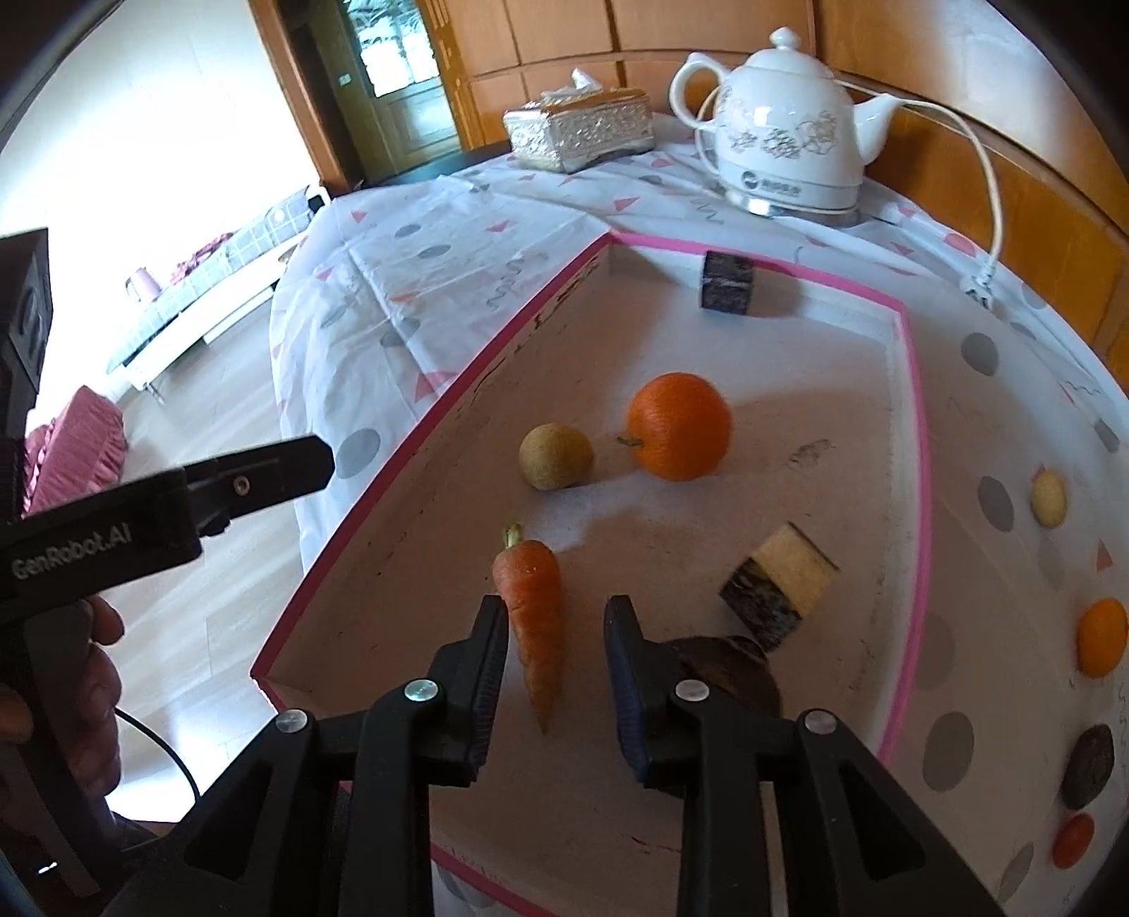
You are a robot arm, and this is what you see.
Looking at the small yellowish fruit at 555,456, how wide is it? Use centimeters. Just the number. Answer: 2.7
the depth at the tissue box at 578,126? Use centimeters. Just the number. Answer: 38.6
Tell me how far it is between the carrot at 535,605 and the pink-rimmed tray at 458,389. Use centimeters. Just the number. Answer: 9.7
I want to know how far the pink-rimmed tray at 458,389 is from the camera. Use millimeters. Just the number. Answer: 176
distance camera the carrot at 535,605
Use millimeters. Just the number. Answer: 128
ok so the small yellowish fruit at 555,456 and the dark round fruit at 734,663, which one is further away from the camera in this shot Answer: small yellowish fruit
